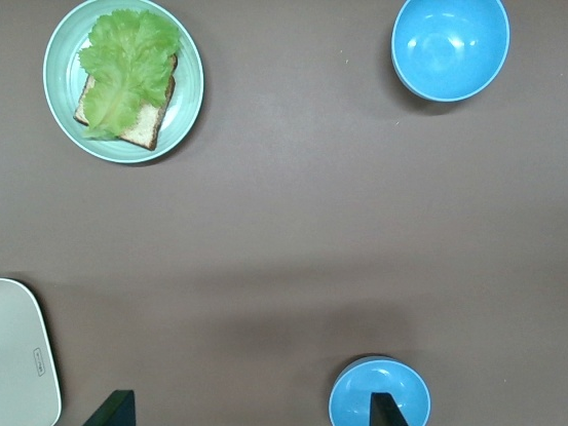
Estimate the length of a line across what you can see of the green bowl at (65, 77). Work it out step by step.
Real size ≈ 19.9 cm
Edges: (43, 82), (203, 82)
Apparent size = 203 − 43 = 160 px
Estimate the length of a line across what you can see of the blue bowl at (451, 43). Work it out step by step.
Real size ≈ 12.9 cm
Edges: (391, 50), (507, 50)
Apparent size = 507 − 391 = 116 px
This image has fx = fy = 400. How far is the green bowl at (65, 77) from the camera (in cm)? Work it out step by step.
Depth = focal length × real size / apparent size = 400 × 19.9 / 160 = 49.7 cm
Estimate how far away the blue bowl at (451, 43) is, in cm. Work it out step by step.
Depth = focal length × real size / apparent size = 400 × 12.9 / 116 = 44.5 cm
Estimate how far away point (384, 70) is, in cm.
50.0
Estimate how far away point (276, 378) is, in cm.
57.1
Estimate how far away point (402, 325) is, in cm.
55.5
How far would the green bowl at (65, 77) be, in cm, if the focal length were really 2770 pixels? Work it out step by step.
Depth = focal length × real size / apparent size = 2770 × 19.9 / 160 = 344.5 cm
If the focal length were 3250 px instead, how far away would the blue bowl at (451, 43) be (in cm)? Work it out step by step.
Depth = focal length × real size / apparent size = 3250 × 12.9 / 116 = 361.4 cm
